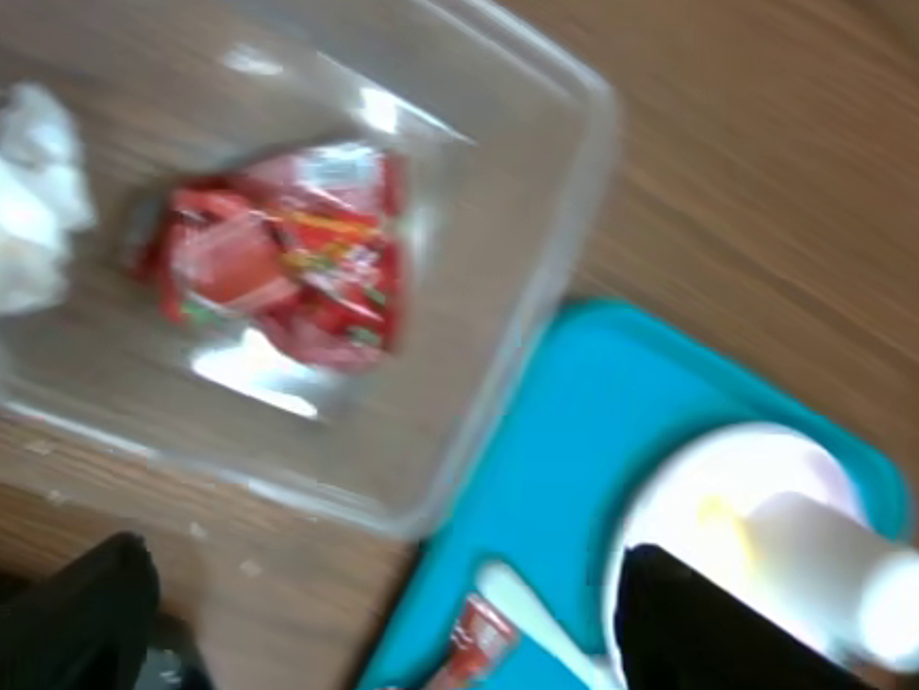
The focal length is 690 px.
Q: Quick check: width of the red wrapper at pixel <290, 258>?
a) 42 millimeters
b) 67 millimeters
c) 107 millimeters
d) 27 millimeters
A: c)
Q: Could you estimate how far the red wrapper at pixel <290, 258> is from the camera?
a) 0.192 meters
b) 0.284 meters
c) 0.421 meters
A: b)
